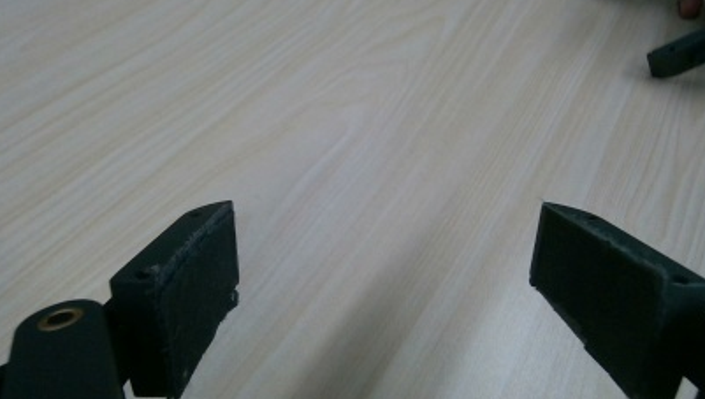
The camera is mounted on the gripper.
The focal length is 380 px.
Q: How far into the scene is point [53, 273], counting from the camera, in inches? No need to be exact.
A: Approx. 6 in.
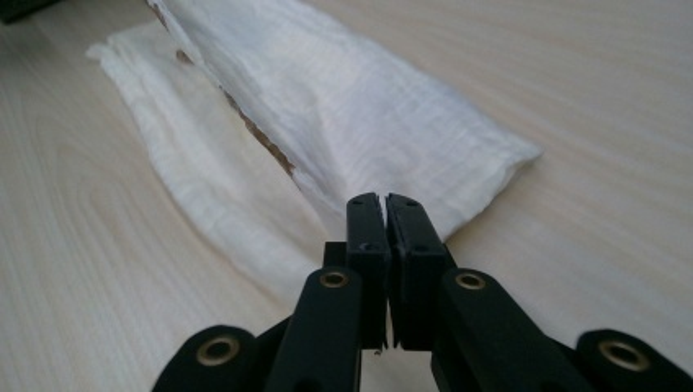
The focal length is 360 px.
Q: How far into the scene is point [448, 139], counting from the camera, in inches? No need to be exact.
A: Approx. 7 in.
